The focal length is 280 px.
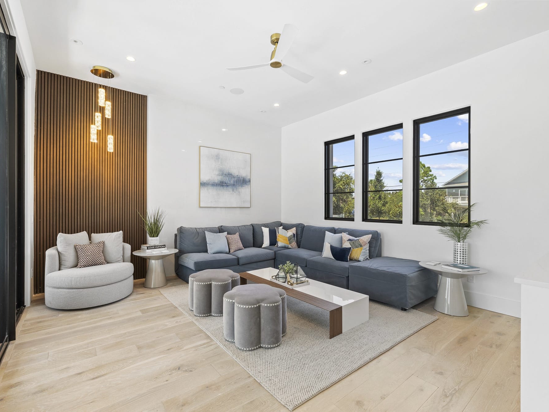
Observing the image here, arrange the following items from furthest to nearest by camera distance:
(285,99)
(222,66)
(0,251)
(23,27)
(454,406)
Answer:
(285,99), (222,66), (23,27), (0,251), (454,406)

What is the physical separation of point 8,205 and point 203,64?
99.6 inches

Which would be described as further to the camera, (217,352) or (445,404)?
(217,352)

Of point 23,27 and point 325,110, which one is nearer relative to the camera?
point 23,27

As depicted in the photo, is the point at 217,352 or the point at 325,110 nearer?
the point at 217,352

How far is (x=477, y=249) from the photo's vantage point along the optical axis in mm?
3448

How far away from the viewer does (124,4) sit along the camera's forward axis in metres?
2.46

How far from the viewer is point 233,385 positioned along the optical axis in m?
1.91

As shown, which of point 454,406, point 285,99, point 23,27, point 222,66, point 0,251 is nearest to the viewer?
point 454,406

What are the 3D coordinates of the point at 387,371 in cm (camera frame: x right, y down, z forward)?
(83, 122, 212)

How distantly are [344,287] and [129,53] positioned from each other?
13.0ft

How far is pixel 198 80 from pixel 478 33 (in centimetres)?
334

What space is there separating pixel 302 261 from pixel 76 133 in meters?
3.82

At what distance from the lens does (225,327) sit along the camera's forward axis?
253cm

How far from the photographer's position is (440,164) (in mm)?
3909

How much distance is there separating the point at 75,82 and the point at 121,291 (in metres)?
3.00

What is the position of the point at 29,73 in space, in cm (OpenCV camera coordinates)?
(-275, -149, 311)

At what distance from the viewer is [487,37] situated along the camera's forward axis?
9.96ft

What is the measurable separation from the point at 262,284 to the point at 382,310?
1.48 meters

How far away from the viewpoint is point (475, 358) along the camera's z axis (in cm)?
229

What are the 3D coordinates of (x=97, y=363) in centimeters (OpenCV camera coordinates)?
(-137, 121, 215)

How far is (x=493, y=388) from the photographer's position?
6.36ft

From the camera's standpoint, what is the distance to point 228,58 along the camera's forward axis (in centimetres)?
340
